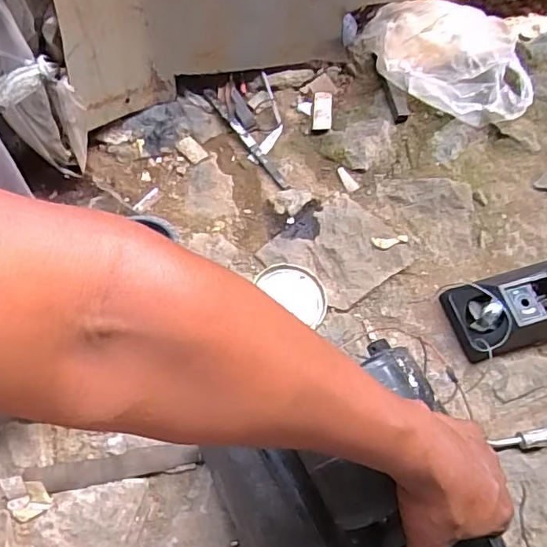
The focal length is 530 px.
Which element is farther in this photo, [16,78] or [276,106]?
[276,106]

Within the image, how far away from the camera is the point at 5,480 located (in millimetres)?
617

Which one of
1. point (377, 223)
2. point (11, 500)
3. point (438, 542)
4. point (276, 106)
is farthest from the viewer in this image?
point (276, 106)

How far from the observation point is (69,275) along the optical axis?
192 mm

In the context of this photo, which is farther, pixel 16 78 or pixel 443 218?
pixel 443 218

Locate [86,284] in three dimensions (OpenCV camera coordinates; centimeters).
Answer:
(-6.9, 0.4, 19.6)

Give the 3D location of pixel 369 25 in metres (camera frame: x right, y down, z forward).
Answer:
(0.156, -0.401, 0.879)

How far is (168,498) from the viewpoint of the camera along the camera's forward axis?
636mm

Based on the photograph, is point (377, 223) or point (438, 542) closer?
point (438, 542)

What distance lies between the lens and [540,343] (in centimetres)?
73.0

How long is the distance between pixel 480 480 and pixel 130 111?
704 mm

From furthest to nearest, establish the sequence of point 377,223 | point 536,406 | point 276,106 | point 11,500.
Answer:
point 276,106, point 377,223, point 536,406, point 11,500

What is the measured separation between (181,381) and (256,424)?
47 millimetres

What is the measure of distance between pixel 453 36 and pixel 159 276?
2.546ft

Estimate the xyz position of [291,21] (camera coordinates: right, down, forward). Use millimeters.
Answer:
(29, -395, 850)

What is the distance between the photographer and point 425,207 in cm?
80.1

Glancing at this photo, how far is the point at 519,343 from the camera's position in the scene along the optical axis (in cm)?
71.6

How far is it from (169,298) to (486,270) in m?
0.66

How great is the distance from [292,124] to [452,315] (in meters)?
0.39

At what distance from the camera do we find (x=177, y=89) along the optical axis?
0.84 m

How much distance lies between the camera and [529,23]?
3.157 feet

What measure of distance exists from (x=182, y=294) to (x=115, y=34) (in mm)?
645

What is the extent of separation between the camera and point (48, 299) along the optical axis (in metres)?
0.18
